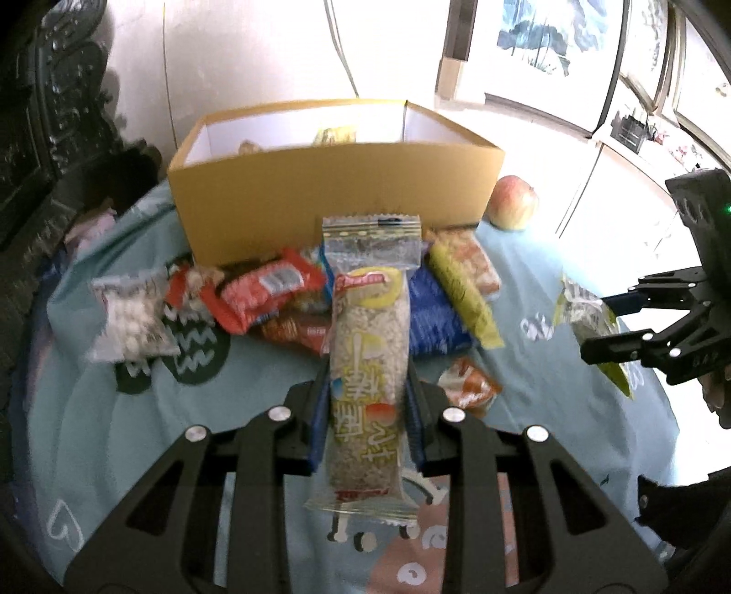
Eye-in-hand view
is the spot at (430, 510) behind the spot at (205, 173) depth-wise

no

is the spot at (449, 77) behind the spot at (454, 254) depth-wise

yes

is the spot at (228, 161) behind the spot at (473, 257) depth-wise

no

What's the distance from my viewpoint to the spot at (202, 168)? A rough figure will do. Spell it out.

one hundred sixty-six millimetres

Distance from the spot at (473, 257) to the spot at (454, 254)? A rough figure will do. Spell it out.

twenty millimetres

